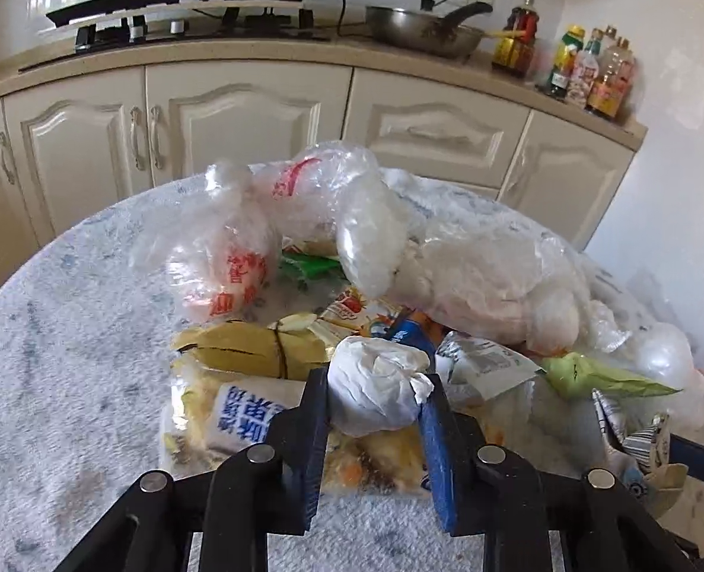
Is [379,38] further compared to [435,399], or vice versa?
[379,38]

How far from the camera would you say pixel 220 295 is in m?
0.160

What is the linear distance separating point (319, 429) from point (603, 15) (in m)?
1.403

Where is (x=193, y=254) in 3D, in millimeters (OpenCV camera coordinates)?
(-72, -14, 157)

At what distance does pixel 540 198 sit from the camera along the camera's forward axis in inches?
32.36

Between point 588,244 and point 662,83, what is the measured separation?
1.852ft

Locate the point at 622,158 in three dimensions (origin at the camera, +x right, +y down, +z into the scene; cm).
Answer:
(70.5, -34.3, 75.0)

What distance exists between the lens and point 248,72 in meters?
0.549

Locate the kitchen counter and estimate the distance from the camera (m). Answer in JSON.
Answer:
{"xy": [252, 53], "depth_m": 0.524}

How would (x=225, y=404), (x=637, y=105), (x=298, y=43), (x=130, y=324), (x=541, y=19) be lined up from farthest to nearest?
(x=541, y=19), (x=637, y=105), (x=298, y=43), (x=130, y=324), (x=225, y=404)

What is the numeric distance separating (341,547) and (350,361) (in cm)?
8.9

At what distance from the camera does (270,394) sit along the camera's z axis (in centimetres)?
12.5

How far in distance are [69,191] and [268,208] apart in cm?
72.6

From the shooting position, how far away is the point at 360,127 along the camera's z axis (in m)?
0.656

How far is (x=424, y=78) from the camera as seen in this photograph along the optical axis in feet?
1.966

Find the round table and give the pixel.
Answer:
(45,350)

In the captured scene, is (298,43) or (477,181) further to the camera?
(477,181)

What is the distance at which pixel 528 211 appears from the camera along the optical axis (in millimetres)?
847

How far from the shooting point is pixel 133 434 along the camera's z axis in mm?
147
